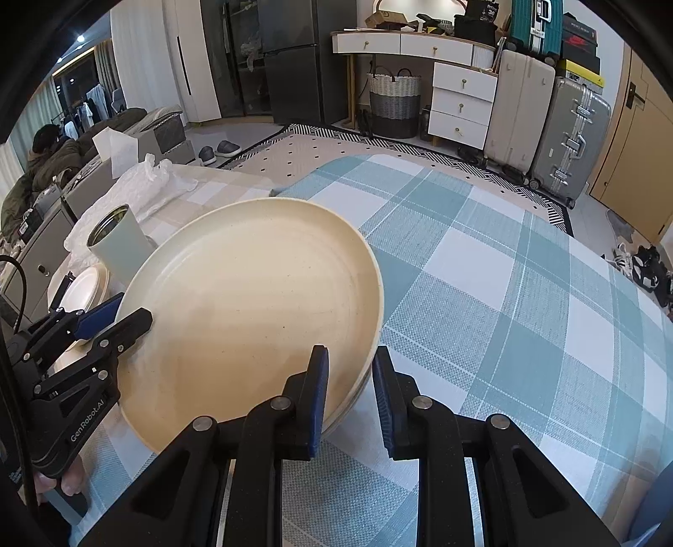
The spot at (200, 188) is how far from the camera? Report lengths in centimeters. Approximately 51.6 centimeters
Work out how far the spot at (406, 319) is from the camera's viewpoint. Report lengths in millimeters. Approximately 206 millimeters
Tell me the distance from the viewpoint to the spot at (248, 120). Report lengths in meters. Approximately 2.072 meters
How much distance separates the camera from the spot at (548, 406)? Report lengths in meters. Approximately 0.151 meters
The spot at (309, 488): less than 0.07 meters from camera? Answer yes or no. No
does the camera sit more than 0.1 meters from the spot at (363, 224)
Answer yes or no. Yes
